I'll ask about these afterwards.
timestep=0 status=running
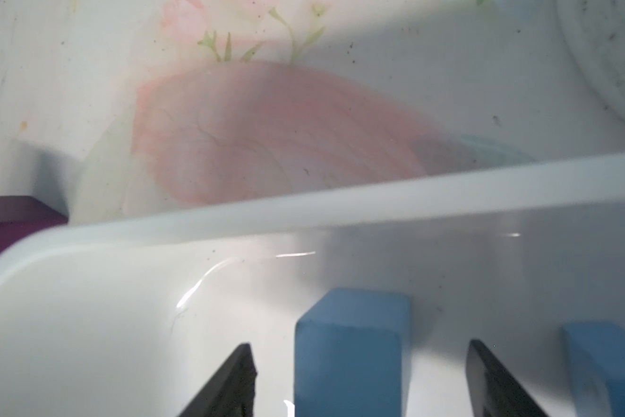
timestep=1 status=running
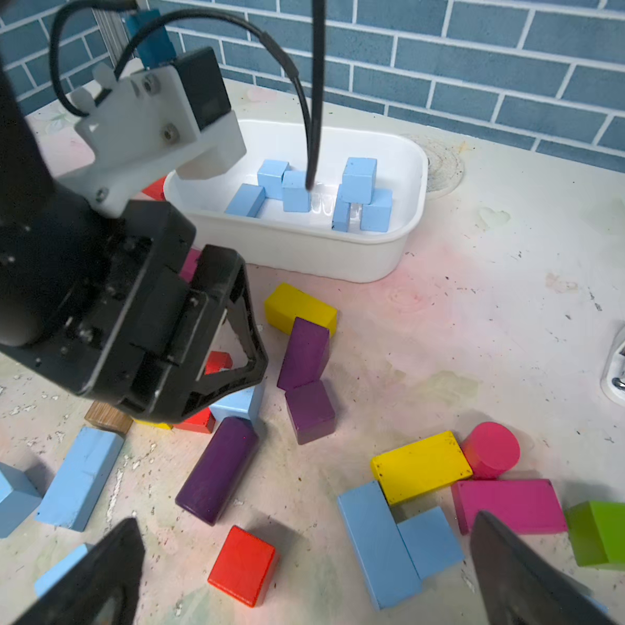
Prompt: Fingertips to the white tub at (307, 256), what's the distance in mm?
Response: 263 millimetres

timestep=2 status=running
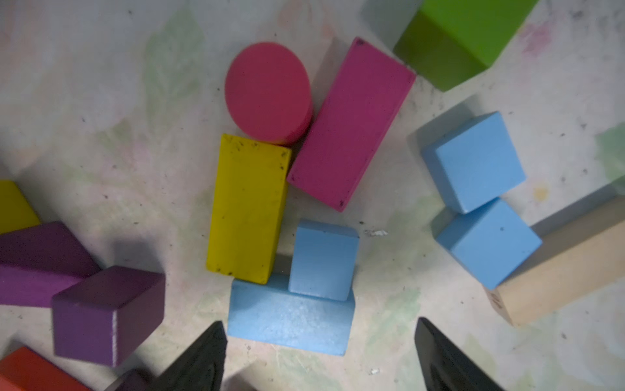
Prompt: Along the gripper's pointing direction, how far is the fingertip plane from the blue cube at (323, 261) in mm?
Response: 17 millimetres

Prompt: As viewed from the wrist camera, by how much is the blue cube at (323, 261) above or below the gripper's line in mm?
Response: 21 millimetres up

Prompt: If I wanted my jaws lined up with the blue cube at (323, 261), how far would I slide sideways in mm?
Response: 3 millimetres to the right

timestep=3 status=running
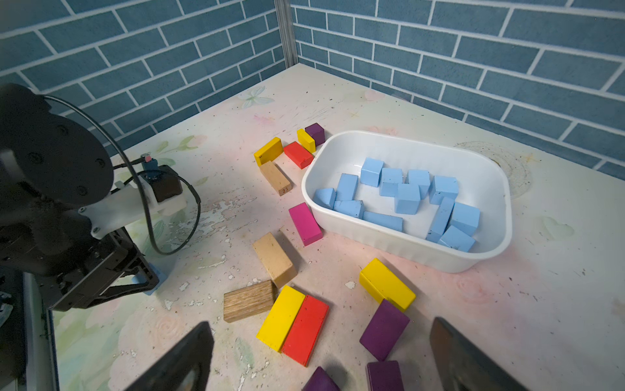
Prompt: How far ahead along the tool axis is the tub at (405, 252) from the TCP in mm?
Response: 155 millimetres

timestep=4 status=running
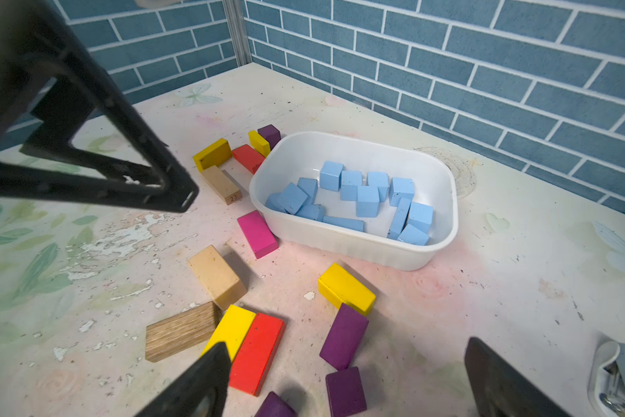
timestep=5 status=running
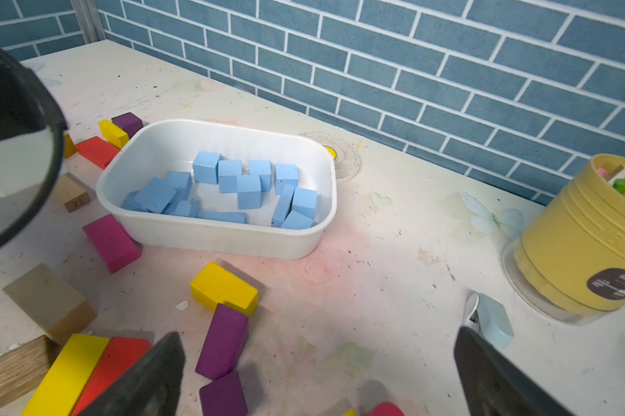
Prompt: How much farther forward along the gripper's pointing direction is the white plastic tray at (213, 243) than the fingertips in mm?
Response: 178 millimetres

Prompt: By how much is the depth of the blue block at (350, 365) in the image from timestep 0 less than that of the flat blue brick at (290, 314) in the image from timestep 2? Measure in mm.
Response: 22 millimetres

